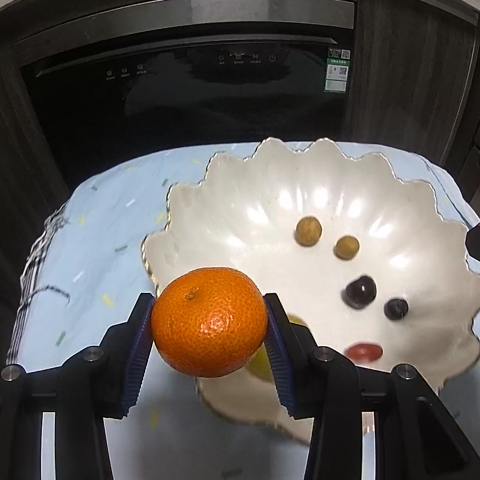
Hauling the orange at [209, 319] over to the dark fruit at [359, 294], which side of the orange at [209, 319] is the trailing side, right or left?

Left

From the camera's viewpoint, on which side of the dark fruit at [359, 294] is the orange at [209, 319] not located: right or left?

Right

